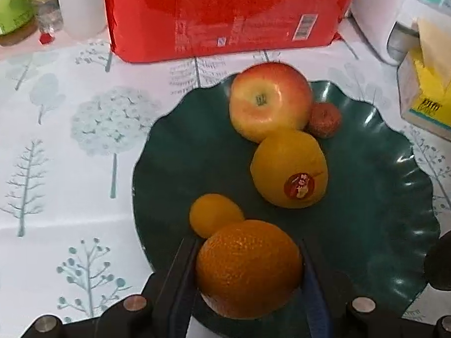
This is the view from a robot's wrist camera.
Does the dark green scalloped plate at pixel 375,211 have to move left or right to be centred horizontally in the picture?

Left

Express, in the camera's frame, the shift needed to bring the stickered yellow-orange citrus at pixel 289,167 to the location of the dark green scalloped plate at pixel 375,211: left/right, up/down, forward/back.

82 mm right, 36 mm down, 46 mm forward

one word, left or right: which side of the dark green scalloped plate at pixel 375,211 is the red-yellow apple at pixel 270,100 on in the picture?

Left

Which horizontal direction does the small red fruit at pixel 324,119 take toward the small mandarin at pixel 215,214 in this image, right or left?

Left

